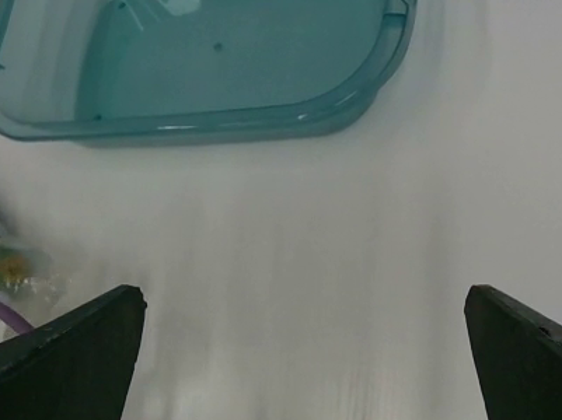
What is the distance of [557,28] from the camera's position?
1.333 ft

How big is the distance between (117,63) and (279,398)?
35.8cm

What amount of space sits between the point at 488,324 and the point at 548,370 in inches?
1.31

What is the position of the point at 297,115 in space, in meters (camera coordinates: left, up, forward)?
(-0.011, 0.062, 0.364)

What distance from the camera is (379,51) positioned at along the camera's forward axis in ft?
1.19

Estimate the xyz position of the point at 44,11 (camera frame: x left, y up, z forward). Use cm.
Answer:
(22.3, 18.7, 53.4)

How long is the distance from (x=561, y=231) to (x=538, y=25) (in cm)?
16.6

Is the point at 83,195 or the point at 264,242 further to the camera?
the point at 83,195

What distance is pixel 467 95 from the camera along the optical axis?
414 mm

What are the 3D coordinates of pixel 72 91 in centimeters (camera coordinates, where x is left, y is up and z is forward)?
(20.3, 11.6, 55.0)

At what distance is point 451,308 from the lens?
368 millimetres

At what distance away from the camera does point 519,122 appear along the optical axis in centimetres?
39.3

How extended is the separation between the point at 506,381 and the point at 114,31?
54.2 centimetres

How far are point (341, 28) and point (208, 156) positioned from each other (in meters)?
0.16

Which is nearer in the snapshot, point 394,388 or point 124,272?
point 394,388

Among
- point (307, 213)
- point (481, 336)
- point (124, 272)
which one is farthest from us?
point (124, 272)

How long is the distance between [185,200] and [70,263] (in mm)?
118

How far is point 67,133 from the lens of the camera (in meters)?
0.43

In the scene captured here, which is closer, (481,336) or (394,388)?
(481,336)

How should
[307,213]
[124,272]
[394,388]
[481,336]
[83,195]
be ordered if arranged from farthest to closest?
[83,195], [124,272], [307,213], [394,388], [481,336]

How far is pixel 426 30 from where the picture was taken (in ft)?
1.46

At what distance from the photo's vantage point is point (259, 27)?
0.50 meters

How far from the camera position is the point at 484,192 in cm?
38.6
